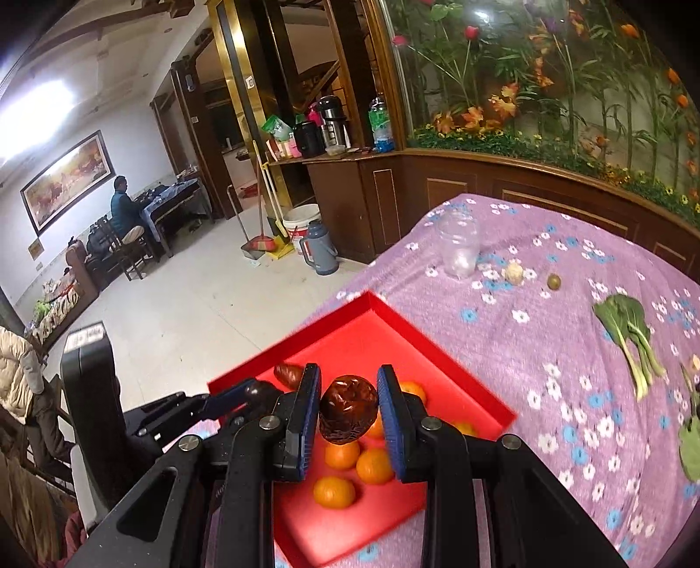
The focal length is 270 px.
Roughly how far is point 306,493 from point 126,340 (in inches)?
97.32

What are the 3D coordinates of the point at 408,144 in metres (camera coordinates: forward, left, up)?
(1.240, -0.335, 0.842)

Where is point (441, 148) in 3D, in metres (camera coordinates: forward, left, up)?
(1.134, -0.479, 0.769)

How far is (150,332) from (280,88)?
7.221 ft

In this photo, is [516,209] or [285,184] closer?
[516,209]

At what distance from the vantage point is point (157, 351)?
1585mm

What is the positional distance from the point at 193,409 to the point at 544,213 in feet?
2.338

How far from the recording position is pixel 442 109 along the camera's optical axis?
3.337ft

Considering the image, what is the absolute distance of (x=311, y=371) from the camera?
0.364ft

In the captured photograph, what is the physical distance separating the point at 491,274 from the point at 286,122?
195.6 cm

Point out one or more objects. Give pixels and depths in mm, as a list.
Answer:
- wrinkled brown date (348, 410): 111 mm

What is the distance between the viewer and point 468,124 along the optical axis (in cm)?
96.6

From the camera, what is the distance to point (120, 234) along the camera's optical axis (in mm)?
2290

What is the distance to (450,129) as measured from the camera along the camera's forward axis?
104.8 cm

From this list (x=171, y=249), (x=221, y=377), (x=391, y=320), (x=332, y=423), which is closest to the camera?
(x=332, y=423)

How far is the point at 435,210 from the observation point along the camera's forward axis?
0.573 meters

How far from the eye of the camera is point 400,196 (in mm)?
1438

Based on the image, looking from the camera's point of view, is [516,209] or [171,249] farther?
[171,249]
